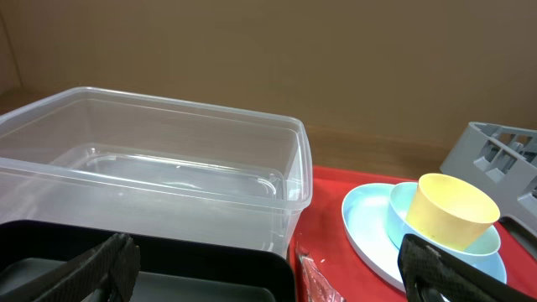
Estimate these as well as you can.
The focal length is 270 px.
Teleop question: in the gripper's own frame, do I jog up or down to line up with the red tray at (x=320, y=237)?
down

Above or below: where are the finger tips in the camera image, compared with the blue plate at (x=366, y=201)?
below

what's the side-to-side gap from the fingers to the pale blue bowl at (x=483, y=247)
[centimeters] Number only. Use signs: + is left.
-22.9

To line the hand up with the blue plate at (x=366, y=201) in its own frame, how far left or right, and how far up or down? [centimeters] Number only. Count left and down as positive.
-14.0, 16.7

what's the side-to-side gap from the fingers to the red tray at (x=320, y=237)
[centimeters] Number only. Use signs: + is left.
-6.2

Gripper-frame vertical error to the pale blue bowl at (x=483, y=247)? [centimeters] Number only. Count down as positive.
14.7

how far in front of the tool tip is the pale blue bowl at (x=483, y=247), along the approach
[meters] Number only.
0.143

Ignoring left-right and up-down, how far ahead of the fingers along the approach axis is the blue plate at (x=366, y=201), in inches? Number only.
9.9

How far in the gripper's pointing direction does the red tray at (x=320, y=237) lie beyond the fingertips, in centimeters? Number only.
18.0

